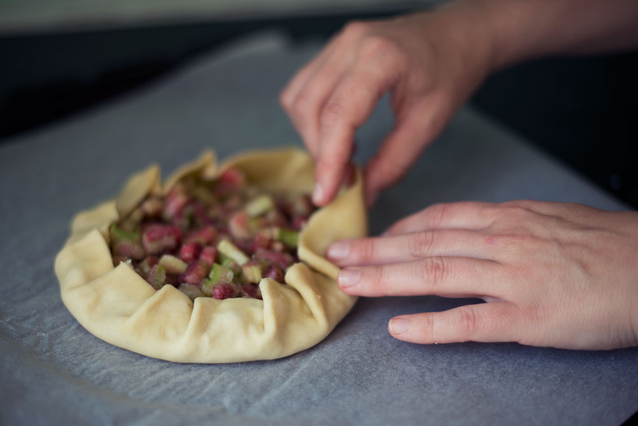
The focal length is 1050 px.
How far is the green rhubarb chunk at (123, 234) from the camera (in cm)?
68.2
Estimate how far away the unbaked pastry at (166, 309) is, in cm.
63.4
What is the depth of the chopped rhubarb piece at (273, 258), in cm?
67.5
